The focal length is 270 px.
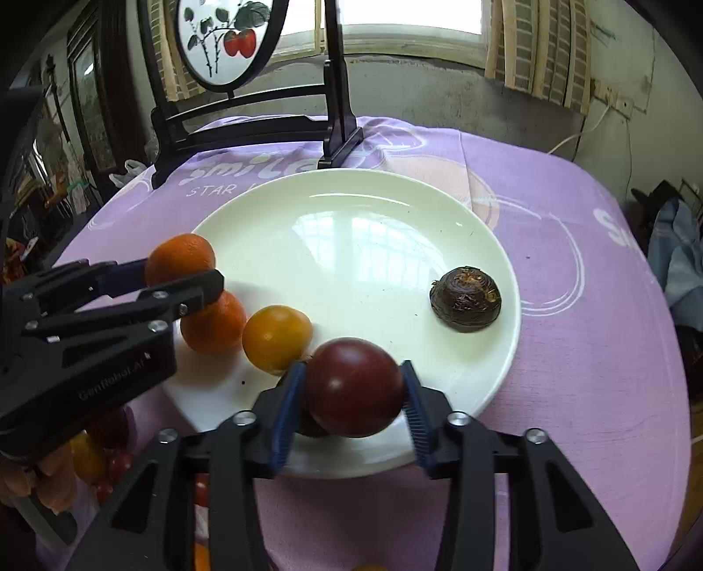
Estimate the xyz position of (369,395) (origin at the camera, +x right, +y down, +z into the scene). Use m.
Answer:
(0.005, 0.033, 0.088)

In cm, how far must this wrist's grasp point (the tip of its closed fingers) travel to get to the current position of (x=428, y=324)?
6.7

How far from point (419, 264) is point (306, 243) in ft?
0.307

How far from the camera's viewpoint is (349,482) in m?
0.121

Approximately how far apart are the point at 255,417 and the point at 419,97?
98.5 centimetres

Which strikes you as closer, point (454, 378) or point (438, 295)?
point (454, 378)

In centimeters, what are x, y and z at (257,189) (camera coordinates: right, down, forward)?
(-9.2, -10.5, 23.4)

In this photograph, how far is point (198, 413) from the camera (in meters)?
0.114

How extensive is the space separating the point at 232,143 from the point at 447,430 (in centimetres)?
46.2

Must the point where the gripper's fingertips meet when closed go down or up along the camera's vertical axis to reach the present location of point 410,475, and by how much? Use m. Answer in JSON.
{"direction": "down", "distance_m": 0.058}

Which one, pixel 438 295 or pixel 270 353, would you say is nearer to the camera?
pixel 270 353

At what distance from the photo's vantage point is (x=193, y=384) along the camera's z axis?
13.3 centimetres

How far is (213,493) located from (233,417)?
0.099 ft

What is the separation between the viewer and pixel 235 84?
0.862ft

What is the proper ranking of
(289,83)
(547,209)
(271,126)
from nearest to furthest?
(547,209) < (271,126) < (289,83)

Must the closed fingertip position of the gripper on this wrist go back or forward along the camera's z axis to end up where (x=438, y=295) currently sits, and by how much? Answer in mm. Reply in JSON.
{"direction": "forward", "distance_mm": 34}

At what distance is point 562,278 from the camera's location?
181mm

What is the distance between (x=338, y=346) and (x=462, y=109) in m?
0.955

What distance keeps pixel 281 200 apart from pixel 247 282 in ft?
0.299

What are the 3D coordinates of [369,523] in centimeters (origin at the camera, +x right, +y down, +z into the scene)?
(0.9, 11.7, 10.5)

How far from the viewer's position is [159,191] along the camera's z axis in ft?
1.109

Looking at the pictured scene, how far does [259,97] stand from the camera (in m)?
0.283

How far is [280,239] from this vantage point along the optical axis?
0.744ft

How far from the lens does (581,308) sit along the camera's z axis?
6.41 inches

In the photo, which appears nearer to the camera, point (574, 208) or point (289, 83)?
point (574, 208)

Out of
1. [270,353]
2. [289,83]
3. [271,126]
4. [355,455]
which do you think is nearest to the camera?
[355,455]

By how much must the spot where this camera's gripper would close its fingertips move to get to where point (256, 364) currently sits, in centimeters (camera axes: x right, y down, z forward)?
(-5.4, 0.0, 1.1)
